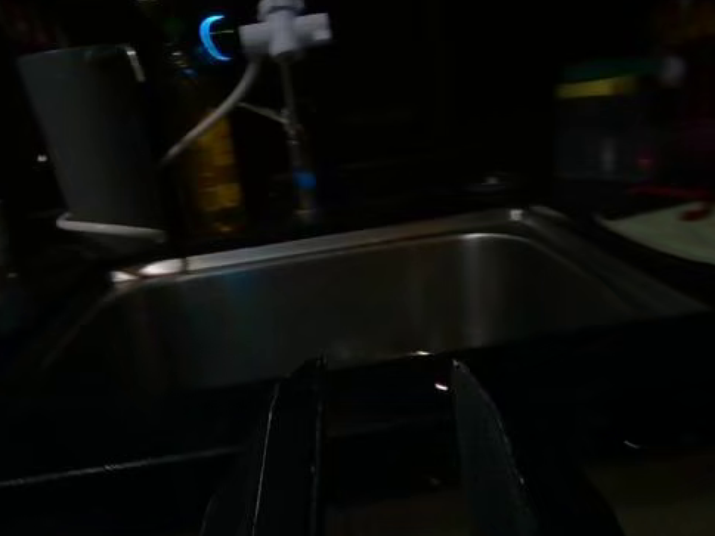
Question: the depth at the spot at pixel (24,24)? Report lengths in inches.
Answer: Roughly 28.7 in from the viewpoint.

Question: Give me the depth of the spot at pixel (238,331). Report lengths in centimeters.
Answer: 69.6 cm or so.

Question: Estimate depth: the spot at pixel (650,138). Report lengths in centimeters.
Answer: Roughly 70.5 cm.

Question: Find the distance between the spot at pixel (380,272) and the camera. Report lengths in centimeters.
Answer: It's roughly 69.7 cm from the lens.

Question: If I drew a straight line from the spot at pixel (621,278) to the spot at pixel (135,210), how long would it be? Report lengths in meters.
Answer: 0.523 m or so.

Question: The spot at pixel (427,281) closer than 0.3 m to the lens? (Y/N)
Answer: N

